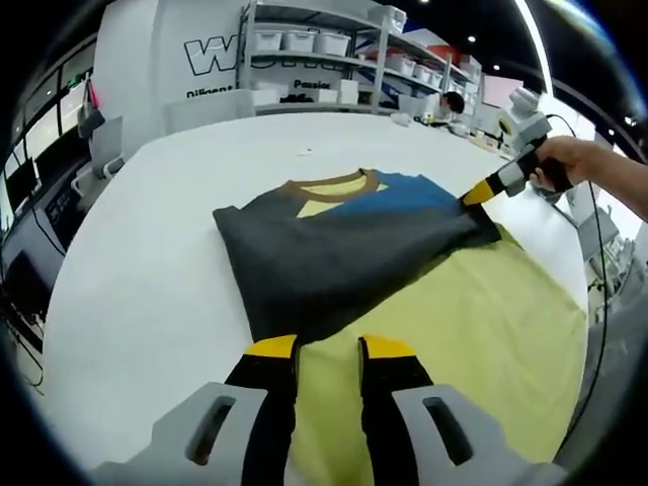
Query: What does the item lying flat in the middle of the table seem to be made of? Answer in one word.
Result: Fabric
Query: Find the depth of the spot located at (476,334). I need it in inches. Leave out the unit.
Result: 5.0
Query: I wonder if the spot at (340,105) is further away from the camera than the person located at (453,101).
Result: Yes.
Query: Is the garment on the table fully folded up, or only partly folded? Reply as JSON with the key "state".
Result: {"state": "partly folded"}
Query: Distance of the spot at (458,383) from the lens, in inches? Leave out the unit.
Result: 3.9
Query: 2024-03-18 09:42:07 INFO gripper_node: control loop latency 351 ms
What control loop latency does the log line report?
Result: 351 ms
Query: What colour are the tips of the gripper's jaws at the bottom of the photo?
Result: Yellow
Query: Give the 3D distance separating the T-shirt located at (334,263) and the white table located at (152,253). I need it in inches. Leave out the unit.
Result: 7.2
